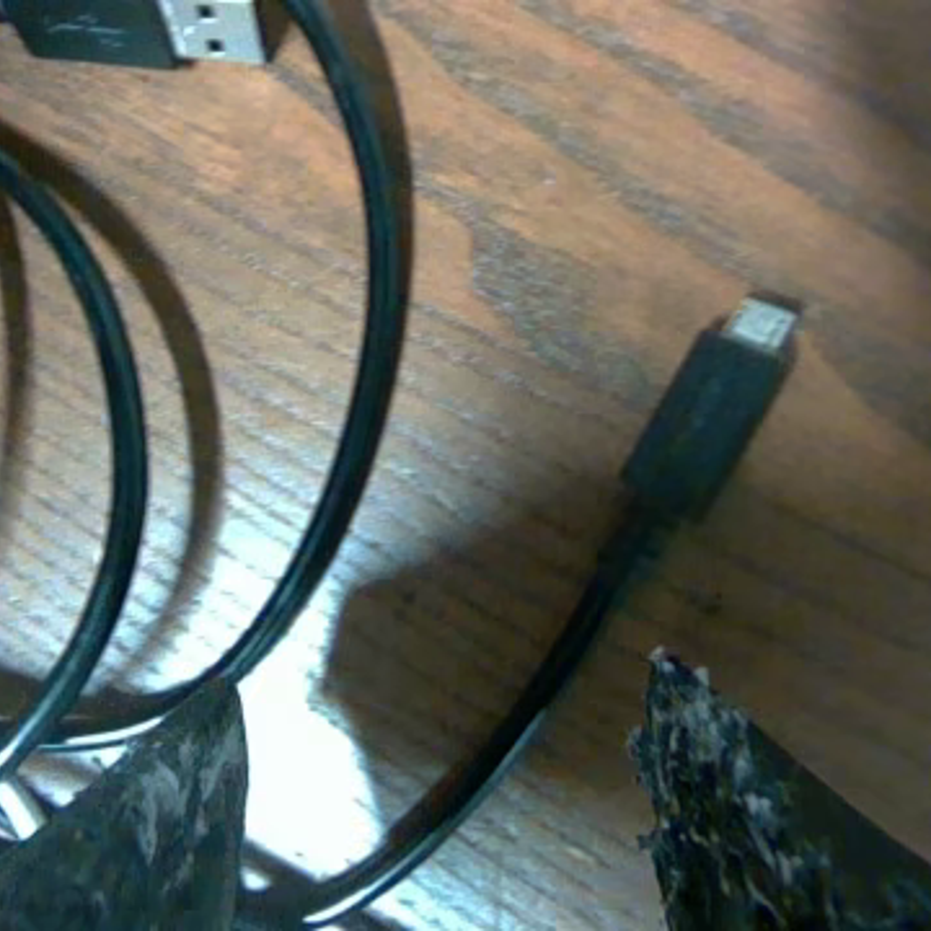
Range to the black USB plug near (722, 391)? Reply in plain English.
The photo places the black USB plug near (722, 391) at a depth of 9.9 cm.
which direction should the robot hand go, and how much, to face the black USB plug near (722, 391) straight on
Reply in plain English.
Centering the claw on the black USB plug near (722, 391) means moving it 3.5 cm right and 3.7 cm up.
